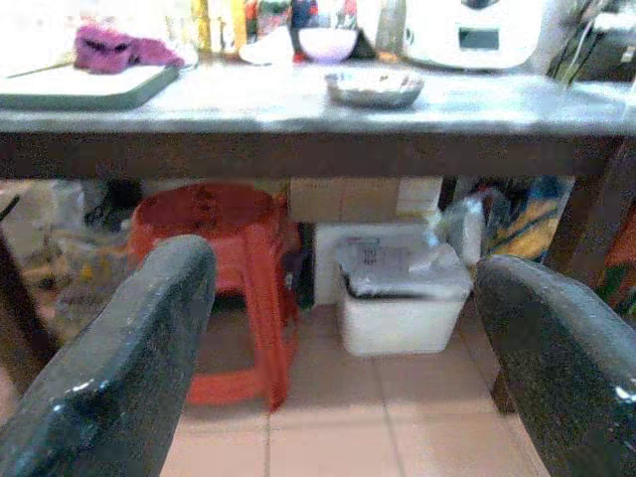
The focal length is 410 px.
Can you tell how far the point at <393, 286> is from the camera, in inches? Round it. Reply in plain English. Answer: The camera sees the point at <393, 286> at a depth of 38 inches.
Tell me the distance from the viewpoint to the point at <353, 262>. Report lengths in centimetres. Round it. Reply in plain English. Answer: The point at <353, 262> has a depth from the camera of 104 centimetres.
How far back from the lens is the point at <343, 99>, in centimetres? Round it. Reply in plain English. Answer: Looking through the camera, the point at <343, 99> is about 57 centimetres away.
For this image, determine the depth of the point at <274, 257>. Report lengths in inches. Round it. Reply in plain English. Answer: The point at <274, 257> has a depth from the camera of 33 inches.
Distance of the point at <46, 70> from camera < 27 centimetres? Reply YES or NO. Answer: NO
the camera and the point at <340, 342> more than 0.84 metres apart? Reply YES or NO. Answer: YES
